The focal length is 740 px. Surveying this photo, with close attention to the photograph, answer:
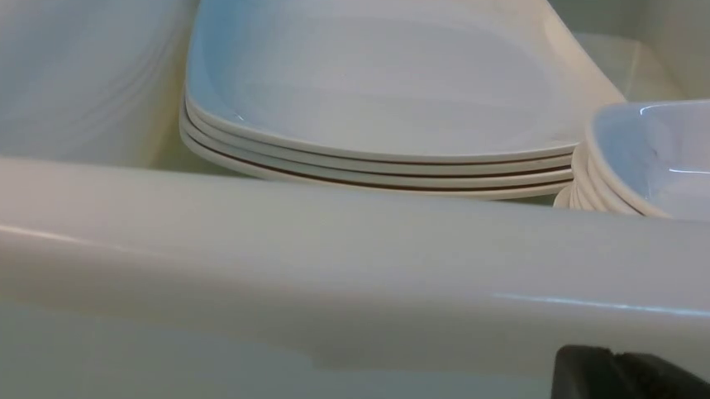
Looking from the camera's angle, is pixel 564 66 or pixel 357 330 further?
pixel 564 66

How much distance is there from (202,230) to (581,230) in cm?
6.8

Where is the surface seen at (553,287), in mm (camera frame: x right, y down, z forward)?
(33, 15, 124)

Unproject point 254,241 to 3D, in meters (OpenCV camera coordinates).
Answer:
(-0.017, 0.007, 0.128)

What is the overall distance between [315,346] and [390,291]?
0.055ft

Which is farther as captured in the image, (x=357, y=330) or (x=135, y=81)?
(x=135, y=81)

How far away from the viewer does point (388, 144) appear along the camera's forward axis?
38.7cm

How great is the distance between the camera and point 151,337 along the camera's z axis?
0.158 meters

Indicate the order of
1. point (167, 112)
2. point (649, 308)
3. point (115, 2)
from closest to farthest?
1. point (649, 308)
2. point (115, 2)
3. point (167, 112)

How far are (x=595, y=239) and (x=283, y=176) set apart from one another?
0.229m

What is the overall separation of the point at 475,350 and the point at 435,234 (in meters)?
0.022

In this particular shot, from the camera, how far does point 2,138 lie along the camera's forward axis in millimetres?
237

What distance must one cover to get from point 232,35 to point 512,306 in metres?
0.369

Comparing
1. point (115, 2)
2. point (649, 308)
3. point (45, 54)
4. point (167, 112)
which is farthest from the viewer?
point (167, 112)

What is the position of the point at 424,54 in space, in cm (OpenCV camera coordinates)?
(4.3, -9.1, 47.0)

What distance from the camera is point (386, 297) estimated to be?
12.3 centimetres

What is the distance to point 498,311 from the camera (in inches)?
4.81

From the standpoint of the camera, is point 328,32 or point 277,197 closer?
point 277,197

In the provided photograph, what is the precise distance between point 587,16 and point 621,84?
0.270ft

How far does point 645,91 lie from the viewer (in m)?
0.528

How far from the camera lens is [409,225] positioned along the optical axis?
0.441ft

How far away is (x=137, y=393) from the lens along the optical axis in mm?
176

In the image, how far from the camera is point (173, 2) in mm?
427
